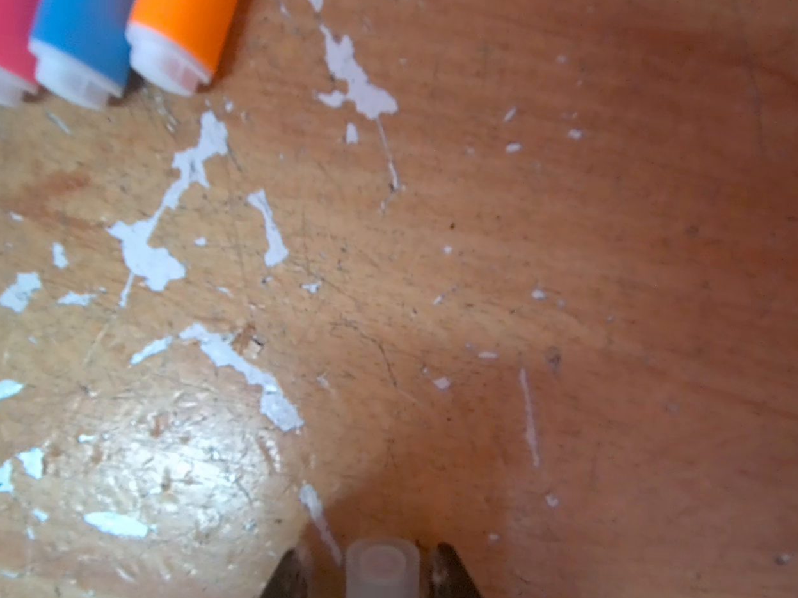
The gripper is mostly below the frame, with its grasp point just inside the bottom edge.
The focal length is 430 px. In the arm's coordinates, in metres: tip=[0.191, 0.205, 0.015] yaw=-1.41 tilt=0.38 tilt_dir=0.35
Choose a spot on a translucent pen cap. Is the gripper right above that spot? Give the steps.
Translucent pen cap: pixel (384, 561)
Where the gripper would land: (364, 563)
Offset right in the picture ≈ 0.004 m
Offset up in the picture ≈ 0.000 m
Picture right, in the arm's axes = (cos(yaw), sin(yaw)) = (cos(-1.41), sin(-1.41)) = (0.160, -0.987)
Picture up, in the arm's axes = (-sin(yaw), cos(yaw)) = (0.987, 0.160)
Move = offset right * picture right + offset up * picture up = 0.004 * (0.160, -0.987) + 0.000 * (0.987, 0.160) = (0.001, -0.004) m
New position = tip + move = (0.191, 0.205) + (0.001, -0.004) = (0.192, 0.201) m
Distance to move = sqrt(0.001^2 + (-0.004)^2) = 0.004 m
Lined up (within 0.02 m)? 0.004 < 0.02, so yes
